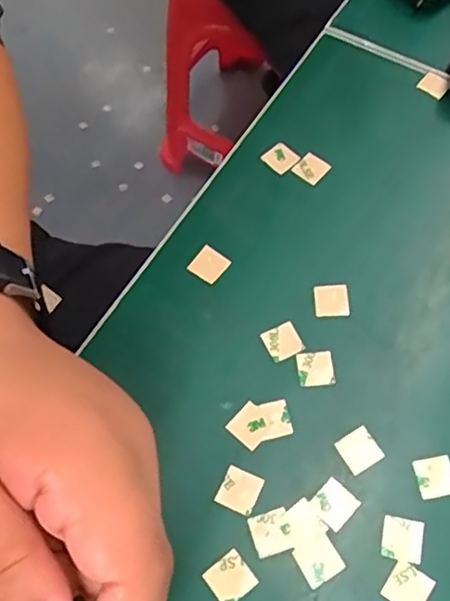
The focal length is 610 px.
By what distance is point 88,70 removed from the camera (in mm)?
1407

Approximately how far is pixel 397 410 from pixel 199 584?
10.6 centimetres

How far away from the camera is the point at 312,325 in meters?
0.277

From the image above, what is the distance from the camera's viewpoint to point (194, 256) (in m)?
0.294

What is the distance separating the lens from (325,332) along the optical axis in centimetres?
27.5

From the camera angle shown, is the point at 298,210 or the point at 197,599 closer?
the point at 197,599

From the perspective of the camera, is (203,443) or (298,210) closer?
(203,443)

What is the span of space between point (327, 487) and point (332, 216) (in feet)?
0.437

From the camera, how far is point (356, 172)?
0.318 meters

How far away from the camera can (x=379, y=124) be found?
1.099 ft

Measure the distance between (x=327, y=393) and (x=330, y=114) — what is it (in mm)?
162

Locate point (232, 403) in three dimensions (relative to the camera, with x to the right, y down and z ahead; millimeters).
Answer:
(3, 44, 261)

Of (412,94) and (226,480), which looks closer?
(226,480)

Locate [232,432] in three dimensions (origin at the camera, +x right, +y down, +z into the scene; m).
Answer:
(0.003, 0.055, 0.256)

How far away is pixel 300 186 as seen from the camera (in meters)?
0.315

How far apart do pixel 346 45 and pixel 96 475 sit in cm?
29.1

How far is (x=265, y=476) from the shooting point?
0.247m

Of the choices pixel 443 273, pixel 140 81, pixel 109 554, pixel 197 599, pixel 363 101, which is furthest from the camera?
pixel 140 81

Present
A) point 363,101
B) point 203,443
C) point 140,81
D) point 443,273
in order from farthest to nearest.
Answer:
point 140,81
point 363,101
point 443,273
point 203,443

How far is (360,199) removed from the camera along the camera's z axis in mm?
309

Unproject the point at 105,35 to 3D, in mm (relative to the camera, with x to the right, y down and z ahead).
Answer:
(-271, -602, 1423)

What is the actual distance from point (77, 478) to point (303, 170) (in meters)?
0.202

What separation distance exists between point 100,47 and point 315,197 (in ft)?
4.161
